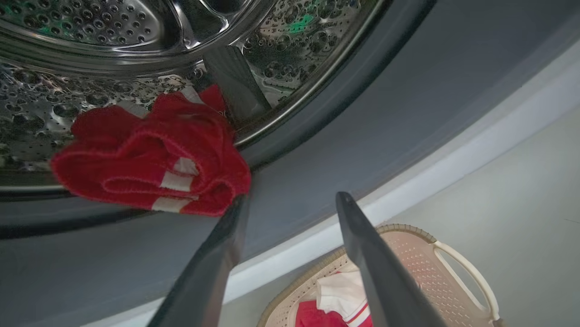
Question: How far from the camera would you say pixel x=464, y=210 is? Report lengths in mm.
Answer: 412

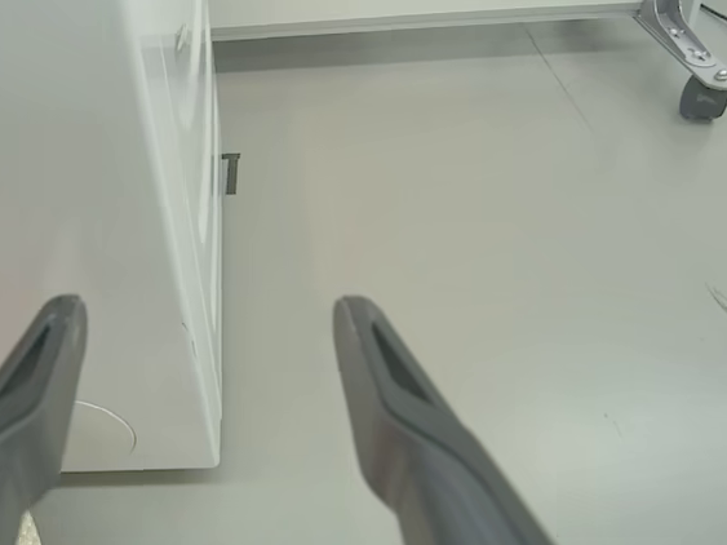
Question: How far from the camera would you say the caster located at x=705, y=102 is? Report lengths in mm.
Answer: 804

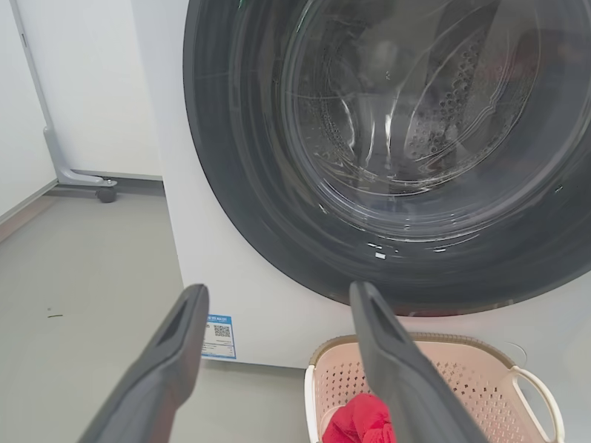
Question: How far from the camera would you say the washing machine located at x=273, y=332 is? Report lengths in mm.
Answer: 530

